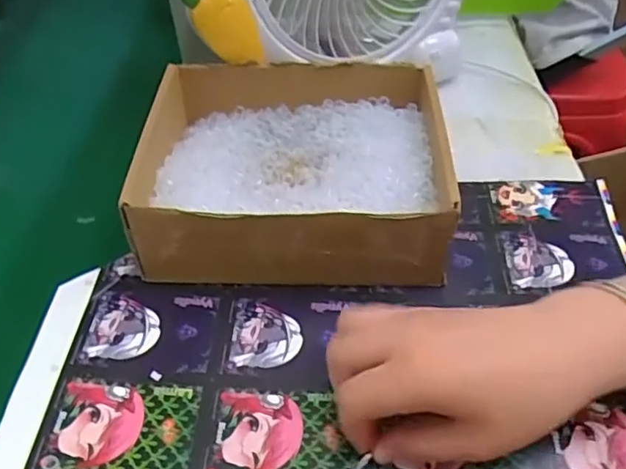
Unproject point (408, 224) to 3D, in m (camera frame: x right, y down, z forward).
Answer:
(0.057, -0.006, 0.349)

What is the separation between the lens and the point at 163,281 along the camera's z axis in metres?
0.40

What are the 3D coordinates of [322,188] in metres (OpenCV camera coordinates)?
(0.007, -0.034, 0.430)

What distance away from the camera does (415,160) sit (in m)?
0.42

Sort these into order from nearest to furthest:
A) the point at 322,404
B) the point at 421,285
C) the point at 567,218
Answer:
the point at 322,404
the point at 421,285
the point at 567,218

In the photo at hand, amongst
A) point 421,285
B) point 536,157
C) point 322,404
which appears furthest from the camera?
point 536,157

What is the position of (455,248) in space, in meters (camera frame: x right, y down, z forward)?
(0.103, 0.010, 0.420)

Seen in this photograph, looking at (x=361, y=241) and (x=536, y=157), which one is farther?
(x=536, y=157)

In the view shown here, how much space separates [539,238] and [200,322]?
9.69 inches

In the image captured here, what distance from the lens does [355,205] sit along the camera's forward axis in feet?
1.35

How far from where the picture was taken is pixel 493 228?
430mm

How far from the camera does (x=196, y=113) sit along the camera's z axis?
1.601 ft

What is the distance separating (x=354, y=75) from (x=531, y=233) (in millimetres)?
181

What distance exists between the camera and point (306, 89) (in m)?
0.47

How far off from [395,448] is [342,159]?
0.745 ft

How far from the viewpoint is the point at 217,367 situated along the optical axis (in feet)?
1.16

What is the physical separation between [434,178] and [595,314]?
0.16 meters

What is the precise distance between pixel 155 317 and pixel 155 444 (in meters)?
0.09

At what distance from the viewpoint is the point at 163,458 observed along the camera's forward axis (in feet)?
1.03

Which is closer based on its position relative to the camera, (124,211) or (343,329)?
(343,329)

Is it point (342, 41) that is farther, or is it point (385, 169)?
point (342, 41)

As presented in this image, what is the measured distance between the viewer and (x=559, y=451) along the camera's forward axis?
12.23 inches

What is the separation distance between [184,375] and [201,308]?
5.0 centimetres
